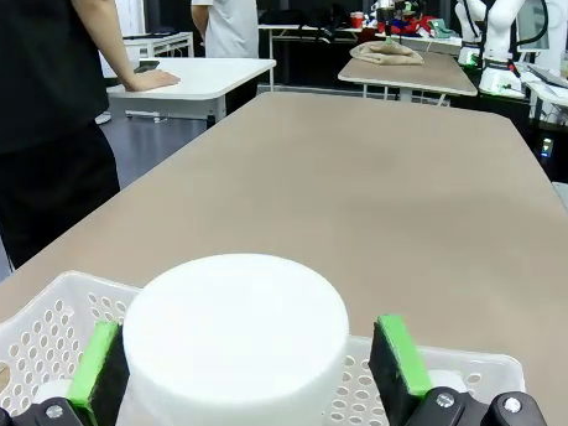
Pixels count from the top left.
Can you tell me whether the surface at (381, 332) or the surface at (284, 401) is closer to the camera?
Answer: the surface at (284, 401)
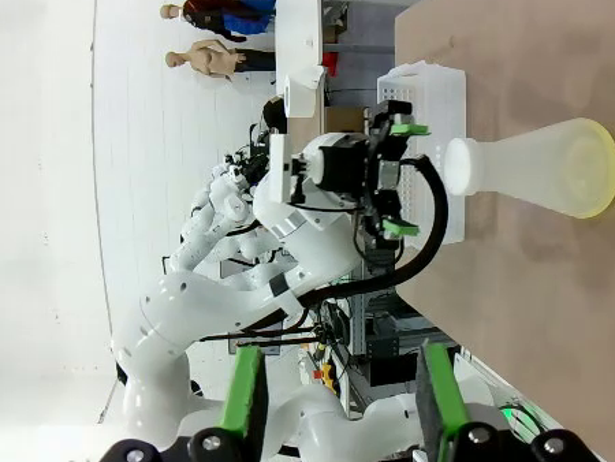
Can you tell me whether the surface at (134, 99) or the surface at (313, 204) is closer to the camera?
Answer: the surface at (313, 204)
